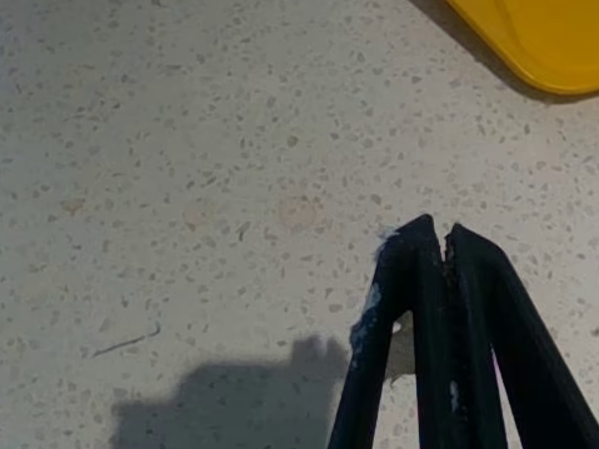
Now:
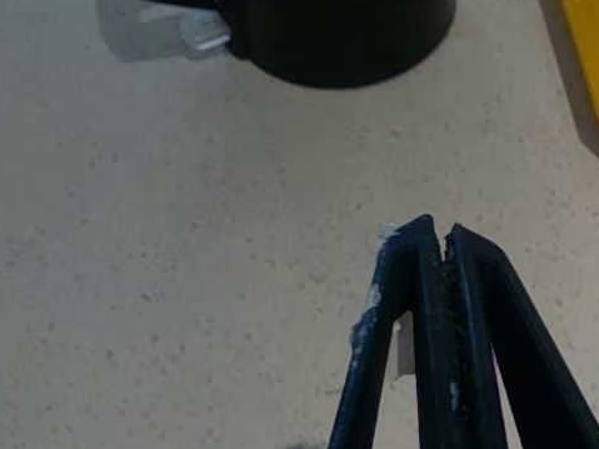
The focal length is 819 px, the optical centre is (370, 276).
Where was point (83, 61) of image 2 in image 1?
out of view
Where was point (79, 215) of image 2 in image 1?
out of view
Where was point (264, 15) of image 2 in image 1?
out of view
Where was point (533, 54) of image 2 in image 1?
out of view
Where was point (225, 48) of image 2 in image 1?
out of view
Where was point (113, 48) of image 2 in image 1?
out of view
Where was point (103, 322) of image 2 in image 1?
out of view
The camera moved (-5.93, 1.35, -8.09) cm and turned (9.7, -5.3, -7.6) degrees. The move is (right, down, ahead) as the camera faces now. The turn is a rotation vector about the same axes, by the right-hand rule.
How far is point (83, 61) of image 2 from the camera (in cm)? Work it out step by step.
Same point in image 1: out of view, so can't triangulate
Depth by eye: about 48.6 cm
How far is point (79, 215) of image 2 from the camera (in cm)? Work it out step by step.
Same point in image 1: out of view, so can't triangulate
Depth by eye: about 43.4 cm
